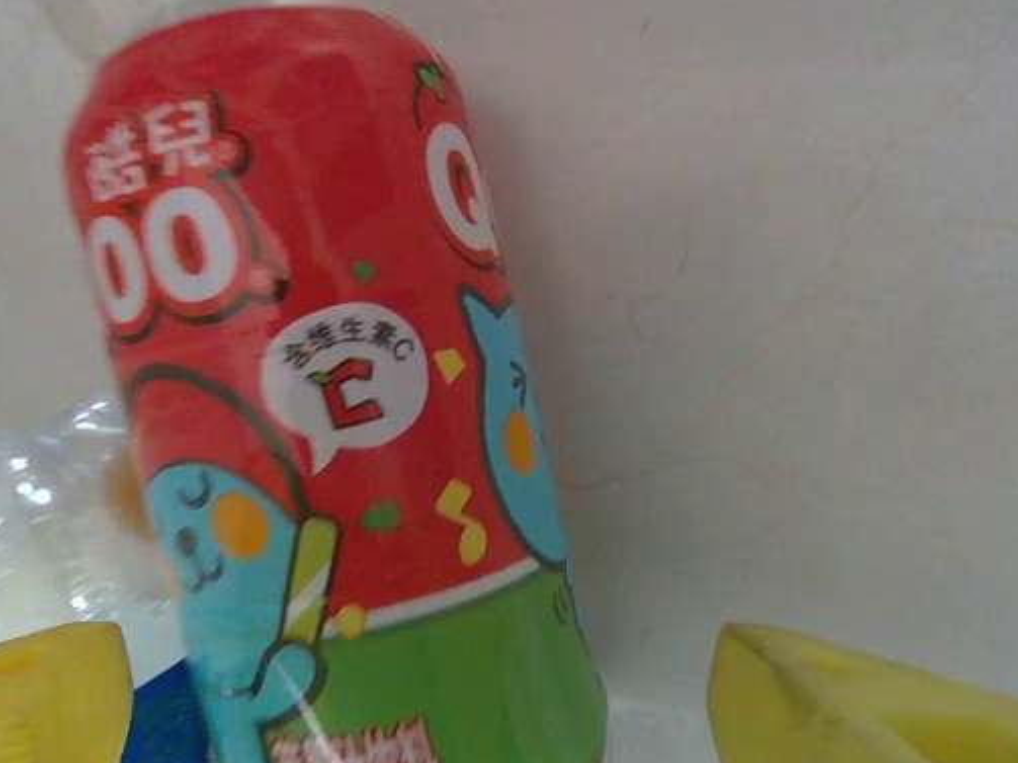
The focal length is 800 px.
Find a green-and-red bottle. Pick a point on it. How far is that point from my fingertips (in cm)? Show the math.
Where the fingertips would meet: pixel (420, 665), depth ~ 9.4 cm
Green-and-red bottle: pixel (343, 464), depth ~ 9.7 cm
Ahead = object depth - fingertip depth = 9.7 - 9.4 = 0.3 cm
Right of the fingertips ~ -0.9 cm
Down from the fingertips ~ -2.3 cm
Straight-line distance = sqrt(ahead**2 + right**2 + down**2) = sqrt(0.3**2 + (-0.9)**2 + (-2.3)**2) = 2.5 cm
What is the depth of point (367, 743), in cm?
9.8
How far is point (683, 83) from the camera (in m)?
0.131
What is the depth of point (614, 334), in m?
0.141
